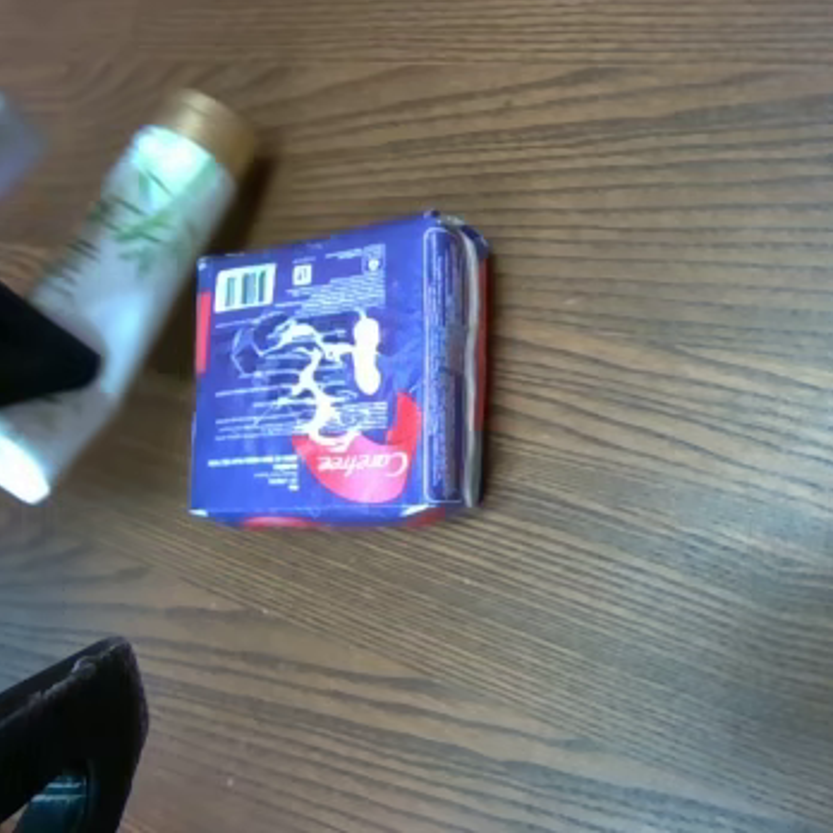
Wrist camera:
[request] 29 centimeters: is the box at <338, 422> wider than that?
[reply] no
[request] How much is the distance from the small barcode at <242, 286> to the white Pantene bottle at <108, 290>?
[reply] ~7.3 centimeters
